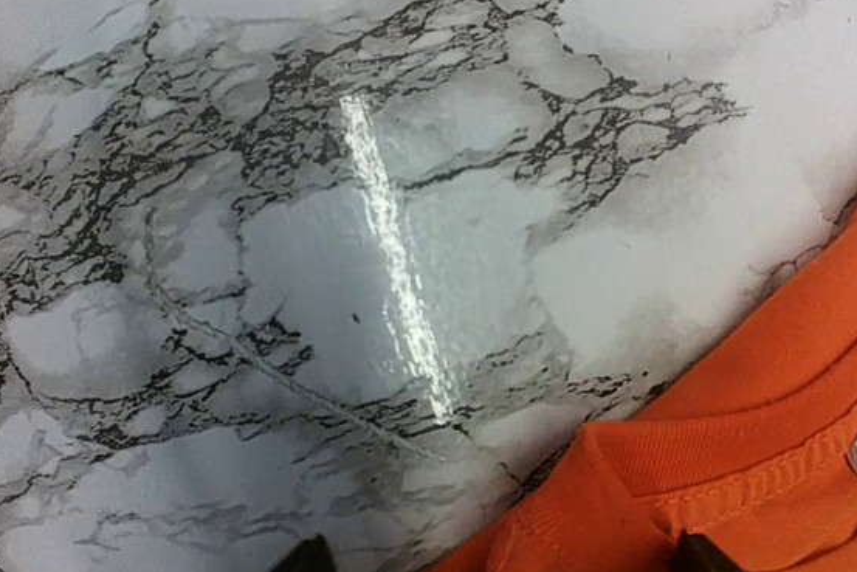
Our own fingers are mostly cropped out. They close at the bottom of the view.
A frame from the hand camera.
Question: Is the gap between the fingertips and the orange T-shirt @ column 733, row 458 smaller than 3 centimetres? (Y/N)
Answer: N

